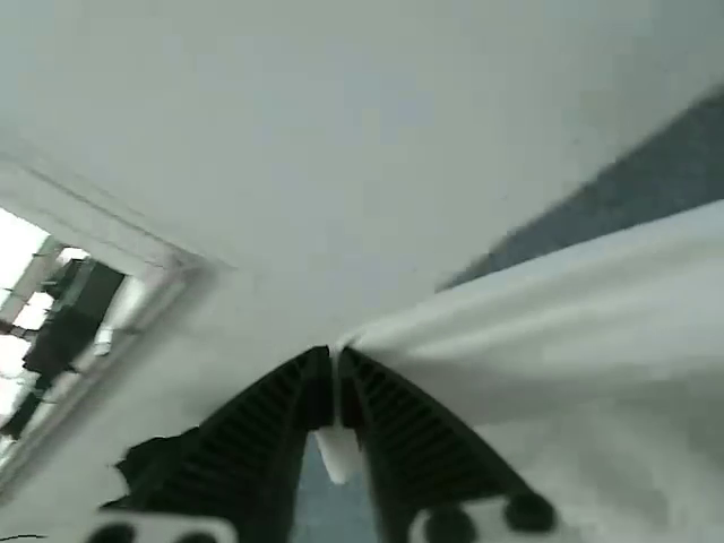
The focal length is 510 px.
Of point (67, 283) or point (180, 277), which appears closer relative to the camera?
point (180, 277)

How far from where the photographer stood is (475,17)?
0.331 metres

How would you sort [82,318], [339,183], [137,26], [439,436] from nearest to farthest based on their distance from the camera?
1. [439,436]
2. [137,26]
3. [339,183]
4. [82,318]

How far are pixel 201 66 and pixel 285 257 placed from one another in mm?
177

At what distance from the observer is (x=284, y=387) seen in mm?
114

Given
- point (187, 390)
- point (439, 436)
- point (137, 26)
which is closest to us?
point (439, 436)

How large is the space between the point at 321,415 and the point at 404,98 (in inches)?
11.53

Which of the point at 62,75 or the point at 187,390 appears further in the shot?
the point at 187,390

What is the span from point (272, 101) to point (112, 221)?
0.149 meters

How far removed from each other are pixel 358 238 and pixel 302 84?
152mm

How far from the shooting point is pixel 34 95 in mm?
336

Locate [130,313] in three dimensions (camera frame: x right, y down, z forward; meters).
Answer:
(-0.188, 0.033, 0.419)

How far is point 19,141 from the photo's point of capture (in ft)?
1.152

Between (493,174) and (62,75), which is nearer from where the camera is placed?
(62,75)

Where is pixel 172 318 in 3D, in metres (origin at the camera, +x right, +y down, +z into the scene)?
(-0.181, 0.044, 0.492)

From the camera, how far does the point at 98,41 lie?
0.320 meters

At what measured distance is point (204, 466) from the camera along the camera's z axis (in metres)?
0.089

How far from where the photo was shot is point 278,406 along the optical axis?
0.108 metres

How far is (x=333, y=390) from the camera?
0.126 metres

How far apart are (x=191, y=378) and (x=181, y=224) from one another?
0.232 metres

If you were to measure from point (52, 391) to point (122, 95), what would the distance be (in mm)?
333

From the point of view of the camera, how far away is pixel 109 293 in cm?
46.4

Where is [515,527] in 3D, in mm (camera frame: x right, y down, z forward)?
(23, 37, 75)
